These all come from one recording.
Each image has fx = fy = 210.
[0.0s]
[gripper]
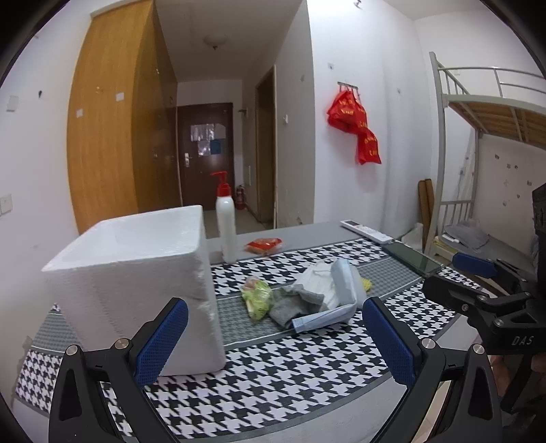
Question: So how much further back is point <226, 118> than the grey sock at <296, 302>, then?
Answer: About 121.2 in

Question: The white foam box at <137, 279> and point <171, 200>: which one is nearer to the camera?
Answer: The white foam box at <137, 279>

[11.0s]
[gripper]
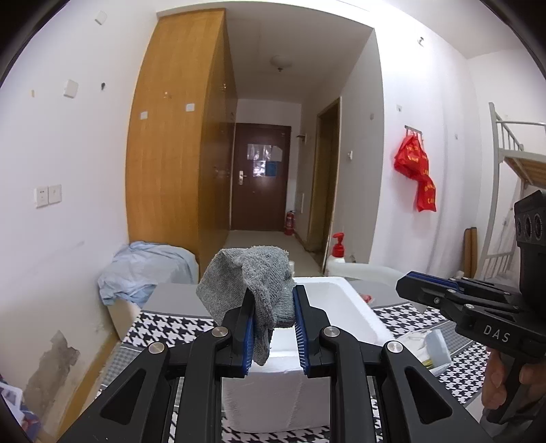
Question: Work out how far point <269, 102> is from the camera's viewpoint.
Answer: About 134.4 in

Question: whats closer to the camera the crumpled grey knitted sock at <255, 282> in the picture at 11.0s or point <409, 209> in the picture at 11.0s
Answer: The crumpled grey knitted sock at <255, 282> in the picture at 11.0s

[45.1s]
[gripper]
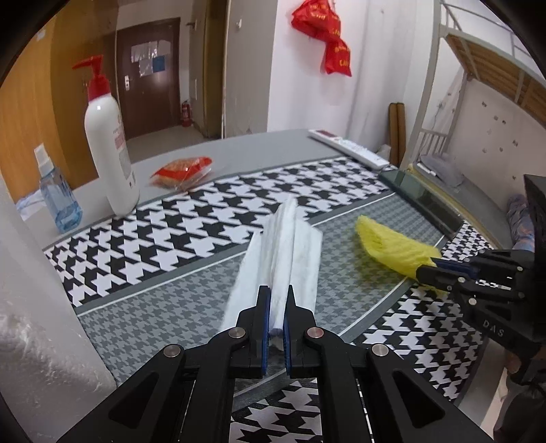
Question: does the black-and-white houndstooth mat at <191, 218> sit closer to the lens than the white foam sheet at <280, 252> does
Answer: No

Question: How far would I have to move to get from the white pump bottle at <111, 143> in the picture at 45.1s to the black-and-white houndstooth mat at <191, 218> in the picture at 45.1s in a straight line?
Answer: About 5.0 in

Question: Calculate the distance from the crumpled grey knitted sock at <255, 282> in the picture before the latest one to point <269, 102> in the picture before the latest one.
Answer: About 165.7 in

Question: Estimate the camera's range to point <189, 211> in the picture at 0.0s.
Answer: About 10.3 in

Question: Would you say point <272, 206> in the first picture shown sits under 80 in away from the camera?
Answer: No

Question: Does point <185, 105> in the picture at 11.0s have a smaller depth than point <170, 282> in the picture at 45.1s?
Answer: No

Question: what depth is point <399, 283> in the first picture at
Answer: About 14.4 in

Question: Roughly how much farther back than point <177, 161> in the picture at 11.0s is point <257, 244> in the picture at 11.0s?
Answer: About 81.7 in

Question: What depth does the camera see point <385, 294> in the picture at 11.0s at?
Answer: About 22.2 in

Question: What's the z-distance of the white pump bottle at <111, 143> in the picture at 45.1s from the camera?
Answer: About 6.1 in

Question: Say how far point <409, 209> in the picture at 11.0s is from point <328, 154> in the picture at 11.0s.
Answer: About 61.9 in

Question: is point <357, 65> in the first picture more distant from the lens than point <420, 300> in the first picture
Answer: Yes

